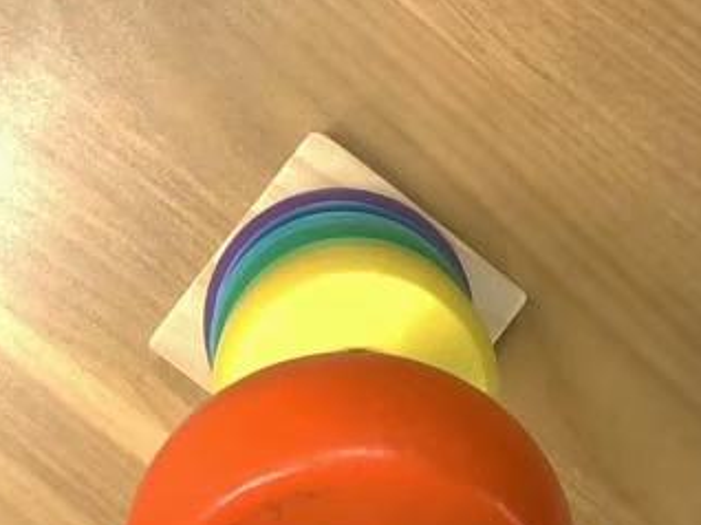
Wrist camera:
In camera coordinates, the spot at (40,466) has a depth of 10.9in.
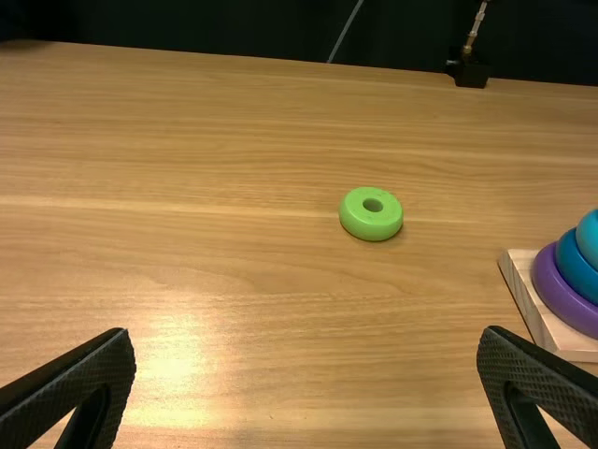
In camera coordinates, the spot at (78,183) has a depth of 12.4in.
